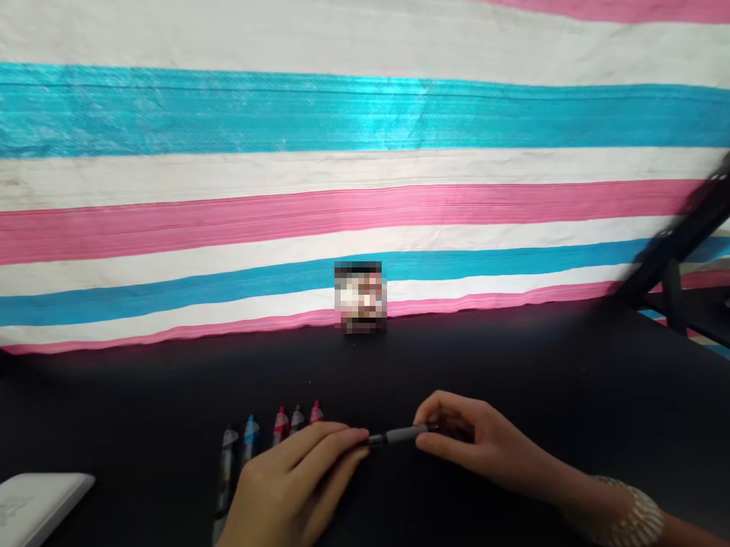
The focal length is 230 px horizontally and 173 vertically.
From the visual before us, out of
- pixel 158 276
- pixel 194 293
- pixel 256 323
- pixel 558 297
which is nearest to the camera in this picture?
pixel 158 276

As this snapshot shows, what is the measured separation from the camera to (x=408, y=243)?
363 millimetres

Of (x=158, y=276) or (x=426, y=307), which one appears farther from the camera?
(x=426, y=307)

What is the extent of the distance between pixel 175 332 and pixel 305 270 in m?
0.260

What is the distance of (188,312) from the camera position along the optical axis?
0.390 m

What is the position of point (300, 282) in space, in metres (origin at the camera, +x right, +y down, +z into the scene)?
(-0.102, 0.019, 0.385)

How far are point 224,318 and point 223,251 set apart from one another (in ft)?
0.538

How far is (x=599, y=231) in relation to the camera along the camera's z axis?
36.1 cm

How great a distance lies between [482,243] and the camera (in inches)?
13.97

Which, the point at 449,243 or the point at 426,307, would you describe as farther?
the point at 426,307

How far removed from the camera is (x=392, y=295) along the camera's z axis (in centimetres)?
42.8

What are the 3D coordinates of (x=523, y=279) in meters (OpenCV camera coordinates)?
(0.307, 0.014, 0.430)

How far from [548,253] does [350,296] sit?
363 mm

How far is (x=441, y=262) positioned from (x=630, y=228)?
0.342 metres

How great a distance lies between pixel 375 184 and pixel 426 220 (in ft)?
0.328

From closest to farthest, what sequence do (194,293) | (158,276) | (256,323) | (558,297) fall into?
(158,276)
(194,293)
(256,323)
(558,297)

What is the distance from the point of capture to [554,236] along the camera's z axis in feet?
1.161

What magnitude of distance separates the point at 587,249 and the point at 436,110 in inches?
15.65

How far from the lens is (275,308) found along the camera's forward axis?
16.27 inches

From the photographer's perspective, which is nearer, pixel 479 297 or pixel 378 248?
pixel 378 248

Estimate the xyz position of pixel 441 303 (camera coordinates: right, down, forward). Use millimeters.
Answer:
(150, 77, 445)

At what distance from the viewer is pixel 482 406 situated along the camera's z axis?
0.220 m

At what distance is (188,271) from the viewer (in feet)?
1.096
